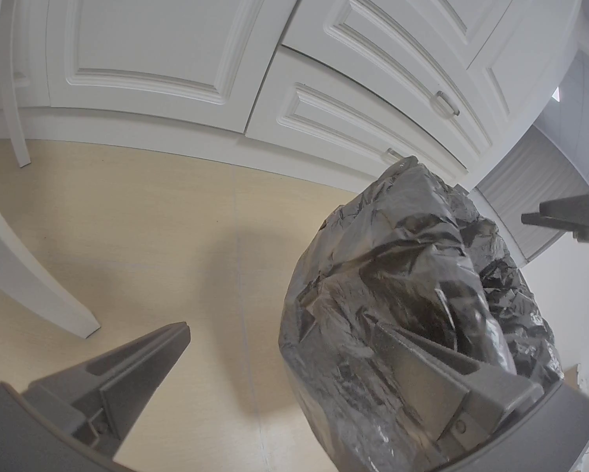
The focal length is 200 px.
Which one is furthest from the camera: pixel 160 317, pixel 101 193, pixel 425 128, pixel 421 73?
pixel 425 128

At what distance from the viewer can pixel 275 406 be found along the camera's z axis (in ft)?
0.680

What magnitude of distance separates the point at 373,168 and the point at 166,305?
1.822 feet

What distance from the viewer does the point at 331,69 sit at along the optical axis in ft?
0.948

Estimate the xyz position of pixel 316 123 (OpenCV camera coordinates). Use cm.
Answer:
(4.9, -23.1, 38.3)

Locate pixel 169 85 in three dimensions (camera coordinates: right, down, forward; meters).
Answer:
(-0.205, -0.251, 0.250)

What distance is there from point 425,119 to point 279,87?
1.175 ft

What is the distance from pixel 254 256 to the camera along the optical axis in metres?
0.322

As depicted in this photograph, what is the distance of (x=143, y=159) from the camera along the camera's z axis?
1.060 ft

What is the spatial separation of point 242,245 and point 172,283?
125mm

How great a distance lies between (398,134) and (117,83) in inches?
23.62

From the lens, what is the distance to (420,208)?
0.296ft

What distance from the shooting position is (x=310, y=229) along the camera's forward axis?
422 millimetres

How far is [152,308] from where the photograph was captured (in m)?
0.207

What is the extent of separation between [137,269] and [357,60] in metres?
0.479

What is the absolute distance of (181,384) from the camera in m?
0.176

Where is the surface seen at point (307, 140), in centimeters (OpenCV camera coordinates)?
(3.1, -20.5, 41.0)

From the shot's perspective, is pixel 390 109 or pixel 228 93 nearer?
pixel 228 93

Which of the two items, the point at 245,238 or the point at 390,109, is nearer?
the point at 245,238

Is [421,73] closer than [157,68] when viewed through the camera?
No

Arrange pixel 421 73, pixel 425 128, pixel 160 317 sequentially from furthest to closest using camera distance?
pixel 425 128 > pixel 421 73 > pixel 160 317

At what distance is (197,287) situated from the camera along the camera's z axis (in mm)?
251

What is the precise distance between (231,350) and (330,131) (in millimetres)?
438
